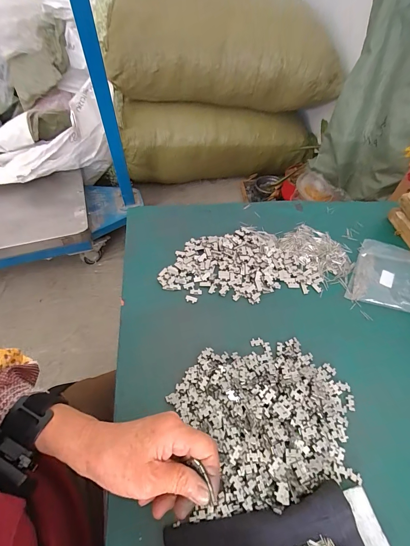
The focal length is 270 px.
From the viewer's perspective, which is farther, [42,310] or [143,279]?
[42,310]

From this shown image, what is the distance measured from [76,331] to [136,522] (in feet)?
3.001

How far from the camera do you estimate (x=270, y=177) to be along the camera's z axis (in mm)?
1517

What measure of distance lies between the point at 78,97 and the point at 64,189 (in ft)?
1.575

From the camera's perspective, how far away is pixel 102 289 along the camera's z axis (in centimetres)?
119.5

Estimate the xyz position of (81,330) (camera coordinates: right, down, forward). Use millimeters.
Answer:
(-491, 228, 1086)

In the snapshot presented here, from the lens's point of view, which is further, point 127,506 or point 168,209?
point 168,209

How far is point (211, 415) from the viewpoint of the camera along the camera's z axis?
1.038ft

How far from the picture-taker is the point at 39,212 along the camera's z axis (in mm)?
1089

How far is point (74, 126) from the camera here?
112.1 cm

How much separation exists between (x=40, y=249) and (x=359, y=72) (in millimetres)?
1249

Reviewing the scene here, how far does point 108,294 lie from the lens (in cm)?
117.8

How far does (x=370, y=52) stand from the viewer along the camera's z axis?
0.813 meters

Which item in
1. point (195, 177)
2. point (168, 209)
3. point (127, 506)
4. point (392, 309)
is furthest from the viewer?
point (195, 177)

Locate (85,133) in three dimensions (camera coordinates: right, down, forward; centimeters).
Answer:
(-56.1, -65.6, 128.4)

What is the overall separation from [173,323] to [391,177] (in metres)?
0.905

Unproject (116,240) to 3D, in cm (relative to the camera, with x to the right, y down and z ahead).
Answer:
(-41.3, -15.1, 127.5)

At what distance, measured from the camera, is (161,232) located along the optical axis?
1.549 feet

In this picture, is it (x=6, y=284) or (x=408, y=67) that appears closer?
(x=408, y=67)

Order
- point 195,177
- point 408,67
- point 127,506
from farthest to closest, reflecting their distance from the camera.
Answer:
1. point 195,177
2. point 408,67
3. point 127,506

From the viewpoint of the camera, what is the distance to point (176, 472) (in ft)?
0.798

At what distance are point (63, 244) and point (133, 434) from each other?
992 mm

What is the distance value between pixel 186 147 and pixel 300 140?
1.990 feet
